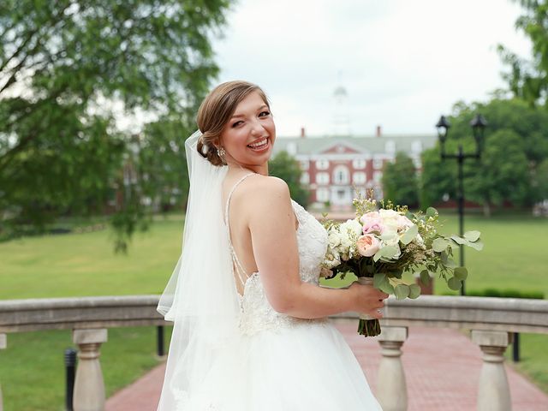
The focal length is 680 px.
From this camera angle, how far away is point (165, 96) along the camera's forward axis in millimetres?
12672

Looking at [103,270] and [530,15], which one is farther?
[103,270]

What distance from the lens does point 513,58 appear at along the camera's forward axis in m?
13.5

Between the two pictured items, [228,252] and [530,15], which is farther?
[530,15]

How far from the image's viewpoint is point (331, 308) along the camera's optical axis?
2609 millimetres

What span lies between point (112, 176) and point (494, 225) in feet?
175

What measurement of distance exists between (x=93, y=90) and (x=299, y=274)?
10576 mm

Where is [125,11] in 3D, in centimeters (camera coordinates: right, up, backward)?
(-276, 361, -1269)

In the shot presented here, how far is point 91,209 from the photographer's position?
13.4 m

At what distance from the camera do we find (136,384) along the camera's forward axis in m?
10.3

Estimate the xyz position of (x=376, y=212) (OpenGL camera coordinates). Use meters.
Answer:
(0.41, -0.03, -2.74)

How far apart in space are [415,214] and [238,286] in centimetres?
79

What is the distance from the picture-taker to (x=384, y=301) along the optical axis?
4.38 metres

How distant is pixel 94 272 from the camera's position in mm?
30422

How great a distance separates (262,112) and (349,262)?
27.5 inches

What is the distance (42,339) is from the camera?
1543 centimetres

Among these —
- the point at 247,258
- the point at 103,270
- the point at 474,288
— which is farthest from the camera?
the point at 103,270

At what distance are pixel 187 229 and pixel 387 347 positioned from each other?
6.10 feet

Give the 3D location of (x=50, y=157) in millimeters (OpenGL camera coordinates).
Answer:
(-4134, 877, -12594)

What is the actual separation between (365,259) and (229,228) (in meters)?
0.56

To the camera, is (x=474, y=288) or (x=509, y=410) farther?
(x=474, y=288)

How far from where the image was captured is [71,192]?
1259 cm

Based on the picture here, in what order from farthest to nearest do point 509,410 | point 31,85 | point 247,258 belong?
point 31,85, point 509,410, point 247,258
